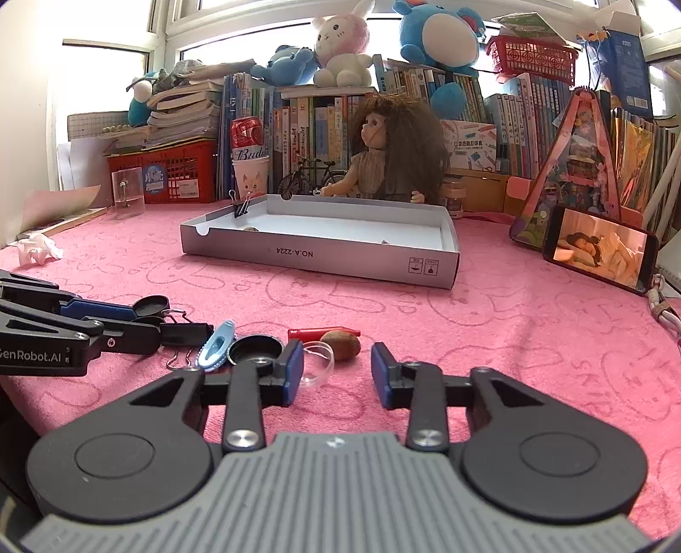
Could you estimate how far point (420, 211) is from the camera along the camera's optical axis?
1.570 feet

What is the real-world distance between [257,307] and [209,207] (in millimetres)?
483

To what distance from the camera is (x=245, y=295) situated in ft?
0.849

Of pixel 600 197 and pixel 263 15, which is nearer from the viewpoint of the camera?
pixel 600 197

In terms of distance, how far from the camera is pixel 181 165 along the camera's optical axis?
66.7 cm

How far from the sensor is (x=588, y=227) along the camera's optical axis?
0.320 metres

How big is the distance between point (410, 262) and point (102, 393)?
261 millimetres

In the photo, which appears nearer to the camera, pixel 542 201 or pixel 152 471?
pixel 152 471

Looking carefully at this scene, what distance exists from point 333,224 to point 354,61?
1.403ft

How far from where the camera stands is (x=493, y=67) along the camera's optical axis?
1.903 feet

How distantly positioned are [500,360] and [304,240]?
0.658 feet

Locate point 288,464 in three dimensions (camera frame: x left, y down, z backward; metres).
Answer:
(0.009, 0.034, -0.049)

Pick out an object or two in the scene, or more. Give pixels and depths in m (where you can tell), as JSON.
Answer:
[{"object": "brown nut", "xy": [340, 345], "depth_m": 0.185}, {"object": "clear plastic lid", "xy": [316, 361]}]

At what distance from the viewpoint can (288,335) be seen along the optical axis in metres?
0.198

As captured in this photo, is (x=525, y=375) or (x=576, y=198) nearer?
(x=525, y=375)

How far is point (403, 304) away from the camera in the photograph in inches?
10.07

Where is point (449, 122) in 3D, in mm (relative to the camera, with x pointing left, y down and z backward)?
(-215, -302, -547)

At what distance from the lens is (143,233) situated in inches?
17.16
